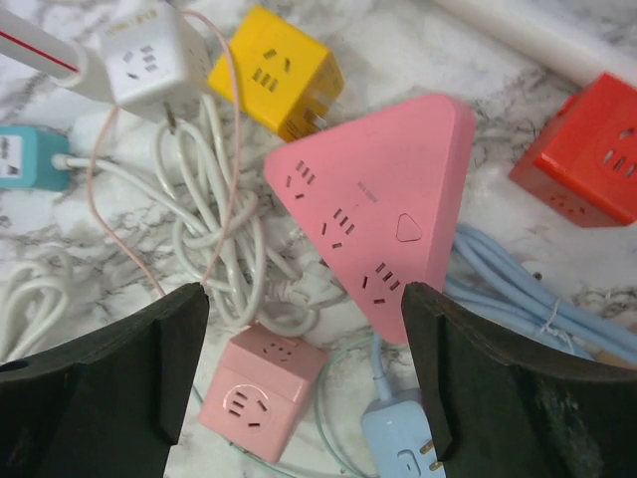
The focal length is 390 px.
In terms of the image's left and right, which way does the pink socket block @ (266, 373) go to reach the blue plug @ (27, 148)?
left

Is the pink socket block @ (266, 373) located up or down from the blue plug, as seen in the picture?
down

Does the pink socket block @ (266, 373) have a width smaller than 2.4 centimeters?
nope

